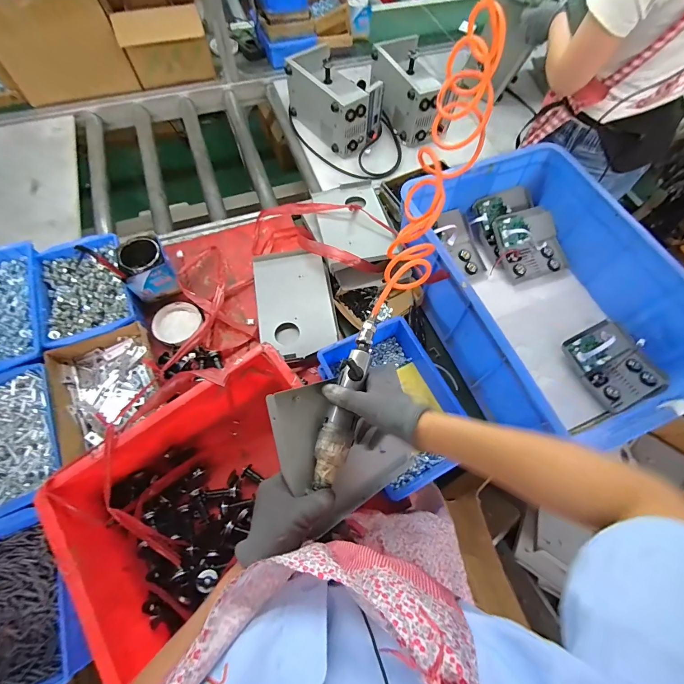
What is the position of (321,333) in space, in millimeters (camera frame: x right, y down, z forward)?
(-43, -18, 727)

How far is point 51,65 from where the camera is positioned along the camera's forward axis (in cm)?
105.5

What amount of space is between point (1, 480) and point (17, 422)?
0.10 m

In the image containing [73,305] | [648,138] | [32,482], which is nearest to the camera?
[32,482]

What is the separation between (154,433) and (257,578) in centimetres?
40.1

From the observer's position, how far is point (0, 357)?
2.167 feet

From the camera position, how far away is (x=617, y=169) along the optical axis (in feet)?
2.92

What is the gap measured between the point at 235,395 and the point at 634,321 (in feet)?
2.81

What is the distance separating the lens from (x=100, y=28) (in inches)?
39.94

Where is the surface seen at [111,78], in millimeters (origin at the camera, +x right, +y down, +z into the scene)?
(-755, -866, 1137)

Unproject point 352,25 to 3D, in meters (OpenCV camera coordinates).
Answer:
(0.038, -1.121, 1.204)

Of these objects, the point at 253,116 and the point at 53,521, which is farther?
the point at 253,116

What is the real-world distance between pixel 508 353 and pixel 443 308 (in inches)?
7.62

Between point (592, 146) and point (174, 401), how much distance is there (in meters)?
1.14

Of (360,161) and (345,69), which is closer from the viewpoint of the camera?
(360,161)

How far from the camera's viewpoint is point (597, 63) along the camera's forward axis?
0.72m

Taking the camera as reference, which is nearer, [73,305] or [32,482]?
[32,482]

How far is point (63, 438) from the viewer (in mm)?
621

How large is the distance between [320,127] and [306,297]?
611mm

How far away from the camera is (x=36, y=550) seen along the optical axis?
1.841ft

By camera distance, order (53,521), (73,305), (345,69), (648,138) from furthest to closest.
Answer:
1. (345,69)
2. (648,138)
3. (73,305)
4. (53,521)

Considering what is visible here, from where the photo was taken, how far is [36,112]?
1098 mm

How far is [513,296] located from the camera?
0.80 meters
